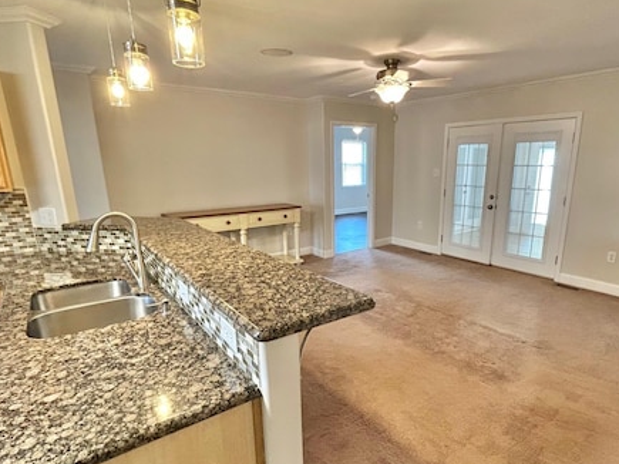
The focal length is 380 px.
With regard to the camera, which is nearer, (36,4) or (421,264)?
(36,4)

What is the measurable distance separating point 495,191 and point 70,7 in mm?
4507

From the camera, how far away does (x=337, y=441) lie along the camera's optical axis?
6.34ft

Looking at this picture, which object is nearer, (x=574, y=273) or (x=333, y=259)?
(x=574, y=273)

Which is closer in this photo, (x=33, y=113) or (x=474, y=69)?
(x=33, y=113)

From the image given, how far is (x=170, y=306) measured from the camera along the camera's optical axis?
163 centimetres

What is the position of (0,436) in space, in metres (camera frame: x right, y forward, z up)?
(-0.68, 0.90, -0.46)

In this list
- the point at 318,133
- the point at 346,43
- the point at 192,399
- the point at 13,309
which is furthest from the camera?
the point at 318,133

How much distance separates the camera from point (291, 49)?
312cm

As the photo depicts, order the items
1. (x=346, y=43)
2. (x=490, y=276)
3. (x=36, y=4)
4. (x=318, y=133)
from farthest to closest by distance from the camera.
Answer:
(x=318, y=133) → (x=490, y=276) → (x=346, y=43) → (x=36, y=4)

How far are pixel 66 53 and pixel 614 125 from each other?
5099 millimetres

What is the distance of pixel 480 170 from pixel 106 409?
5.03 m

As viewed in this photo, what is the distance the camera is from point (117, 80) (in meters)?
2.36

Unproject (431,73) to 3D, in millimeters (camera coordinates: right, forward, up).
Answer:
(1268, 3795, 1595)

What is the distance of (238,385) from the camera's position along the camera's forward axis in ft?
3.34

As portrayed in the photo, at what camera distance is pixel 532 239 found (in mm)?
4379

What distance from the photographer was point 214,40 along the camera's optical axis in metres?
2.99

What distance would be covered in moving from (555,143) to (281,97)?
3.50 m

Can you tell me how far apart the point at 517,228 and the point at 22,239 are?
4900 millimetres

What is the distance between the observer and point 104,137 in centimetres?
428

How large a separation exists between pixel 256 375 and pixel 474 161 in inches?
190

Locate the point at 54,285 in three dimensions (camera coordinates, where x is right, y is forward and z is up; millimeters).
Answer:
(-1231, 2006, -275)

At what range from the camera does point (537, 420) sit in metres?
1.95
